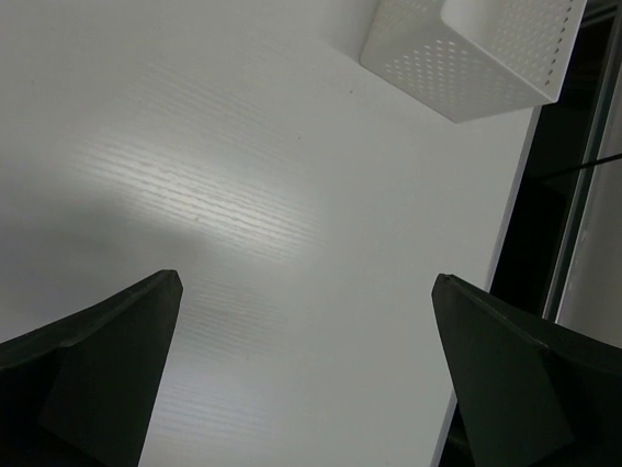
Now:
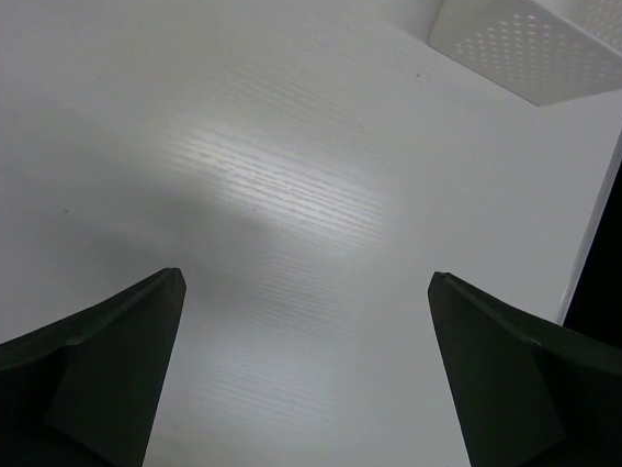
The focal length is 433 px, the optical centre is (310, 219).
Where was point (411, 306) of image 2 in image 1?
[349, 309]
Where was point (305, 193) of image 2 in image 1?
[247, 202]
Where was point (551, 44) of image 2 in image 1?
[467, 68]
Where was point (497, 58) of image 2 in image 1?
[421, 79]
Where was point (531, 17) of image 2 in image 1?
[451, 43]
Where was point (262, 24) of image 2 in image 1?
[203, 36]
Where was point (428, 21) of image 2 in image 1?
[359, 42]
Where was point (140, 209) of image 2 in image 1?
[76, 219]
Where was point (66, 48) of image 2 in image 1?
out of view
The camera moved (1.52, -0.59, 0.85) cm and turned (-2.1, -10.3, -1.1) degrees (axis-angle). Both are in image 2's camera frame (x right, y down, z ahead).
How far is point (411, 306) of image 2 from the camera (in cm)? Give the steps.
Match in image 1: (349, 309)
Lens distortion: small
Corrected for the turn = (349, 309) rotated by (2.1, 10.3, 1.1) degrees = (427, 297)
Shift in x = 427 - 411 = 16 px
Pixels from centre = 427 - 310 = 117 px
Depth = (focal length × move right - pixels from centre × move ahead) / shift = (433 × 1.52 - 117 × 0.85) / 16 = (658.16 - 99.45) / 16 = 558.71 / 16 = 34.9 cm
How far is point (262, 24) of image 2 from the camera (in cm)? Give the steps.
Match in image 1: (203, 36)
Lens distortion: small
Corrected for the turn = (203, 36) rotated by (2.1, 10.3, 1.1) degrees = (285, 21)
Shift in x = 285 - 262 = 23 px
Pixels from centre = 285 - 310 = -25 px
Depth = (focal length × move right - pixels from centre × move ahead) / shift = (433 × 1.52 - (-25) × 0.85) / 23 = (658.16 - (-21.25)) / 23 = 679.41 / 23 = 29.5 cm
